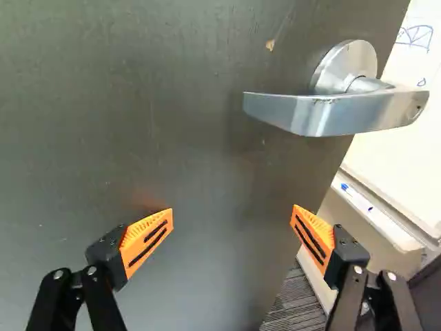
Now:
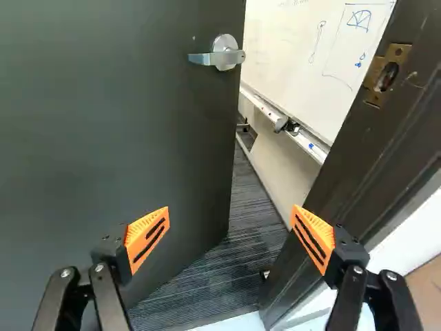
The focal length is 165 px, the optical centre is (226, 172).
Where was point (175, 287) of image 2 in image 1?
out of view
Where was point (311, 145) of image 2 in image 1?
[344, 186]
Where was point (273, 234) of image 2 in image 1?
[288, 283]
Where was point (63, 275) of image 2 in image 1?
on the gripper
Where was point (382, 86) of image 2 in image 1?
out of view
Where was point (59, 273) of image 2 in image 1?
on the gripper
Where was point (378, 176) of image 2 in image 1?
out of view
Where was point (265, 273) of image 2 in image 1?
out of view
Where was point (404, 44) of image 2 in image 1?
out of view
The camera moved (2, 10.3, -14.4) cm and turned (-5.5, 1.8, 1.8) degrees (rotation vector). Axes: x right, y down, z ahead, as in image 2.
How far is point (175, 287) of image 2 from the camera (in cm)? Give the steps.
Same point in image 1: out of view, so can't triangulate
Depth: about 87.8 cm
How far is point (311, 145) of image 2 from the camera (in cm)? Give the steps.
Same point in image 1: (344, 186)
Lens distortion: small
Without the rotation = (344, 186) rotated by (5.5, -1.8, -1.8) degrees = (336, 166)
Parallax in x = 336 - 311 = 25 px
Pixels from centre = 336 - 226 = 110 px
Depth = (focal length * move right - pixels from centre * move ahead) / parallax = (165 * 2 - 110 * (-14.4)) / 25 = (330 - (-1584)) / 25 = 1914 / 25 = 76.6 cm
